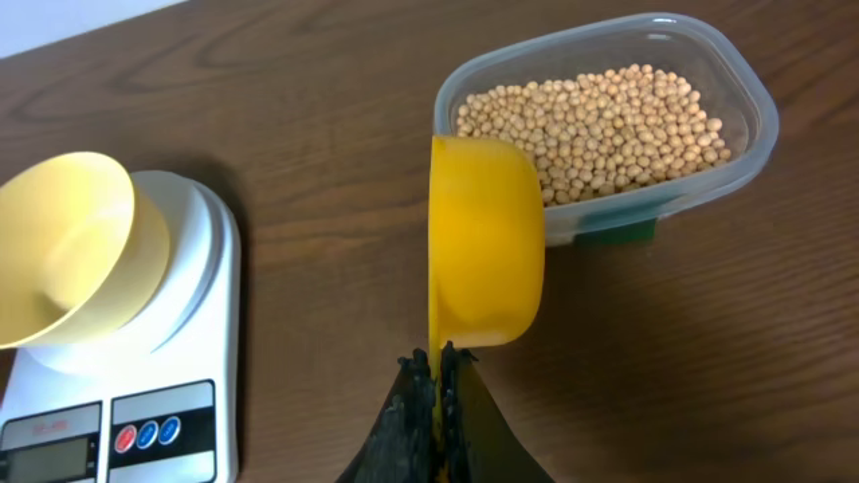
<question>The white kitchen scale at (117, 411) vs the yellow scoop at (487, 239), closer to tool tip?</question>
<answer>the yellow scoop</answer>
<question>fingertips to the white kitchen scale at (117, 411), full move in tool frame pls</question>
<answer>left 18.3 cm, down 12.8 cm, forward 11.8 cm</answer>
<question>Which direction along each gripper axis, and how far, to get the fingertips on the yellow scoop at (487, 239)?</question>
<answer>right 1.5 cm, up 2.7 cm, forward 2.5 cm</answer>
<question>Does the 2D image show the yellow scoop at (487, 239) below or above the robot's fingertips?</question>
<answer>above</answer>
